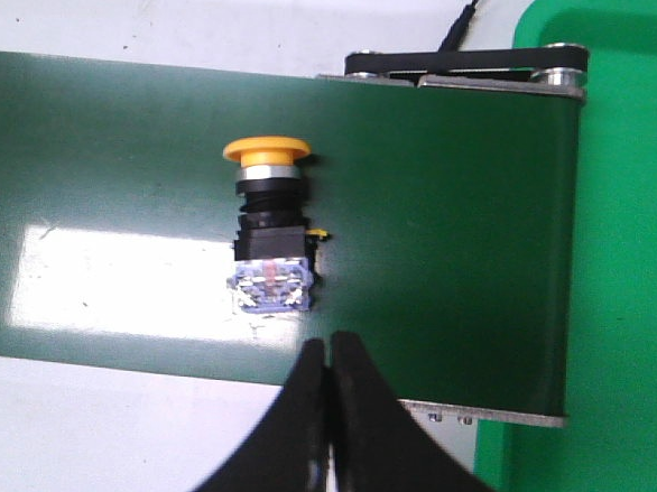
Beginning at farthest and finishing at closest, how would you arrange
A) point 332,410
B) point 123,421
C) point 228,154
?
point 123,421
point 228,154
point 332,410

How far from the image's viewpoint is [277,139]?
0.784 ft

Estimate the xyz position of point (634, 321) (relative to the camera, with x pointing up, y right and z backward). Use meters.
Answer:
(-0.042, 0.171, -0.314)

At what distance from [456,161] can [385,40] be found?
0.12 metres

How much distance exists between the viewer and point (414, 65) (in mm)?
280

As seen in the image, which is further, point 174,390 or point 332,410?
point 174,390

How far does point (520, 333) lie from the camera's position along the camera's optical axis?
9.98 inches

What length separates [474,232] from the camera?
25.8 centimetres

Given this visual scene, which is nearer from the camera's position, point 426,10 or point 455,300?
point 455,300

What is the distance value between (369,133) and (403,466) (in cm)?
21.0

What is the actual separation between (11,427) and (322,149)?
241mm

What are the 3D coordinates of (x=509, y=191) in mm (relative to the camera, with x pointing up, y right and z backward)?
(26, 85, -259)

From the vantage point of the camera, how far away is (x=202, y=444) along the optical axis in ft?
1.05

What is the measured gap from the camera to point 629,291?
316mm

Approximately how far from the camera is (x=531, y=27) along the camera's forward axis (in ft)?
1.01

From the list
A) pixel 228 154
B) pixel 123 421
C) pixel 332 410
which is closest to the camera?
pixel 332 410

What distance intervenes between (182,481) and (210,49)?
25.3 cm

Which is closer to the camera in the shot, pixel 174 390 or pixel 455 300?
pixel 455 300

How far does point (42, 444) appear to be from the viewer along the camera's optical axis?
0.32m

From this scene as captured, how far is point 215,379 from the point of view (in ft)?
0.84

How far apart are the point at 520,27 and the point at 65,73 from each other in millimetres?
242

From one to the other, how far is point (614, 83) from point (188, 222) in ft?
0.86

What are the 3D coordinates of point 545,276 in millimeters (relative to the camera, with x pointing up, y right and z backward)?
(-14, 100, -256)
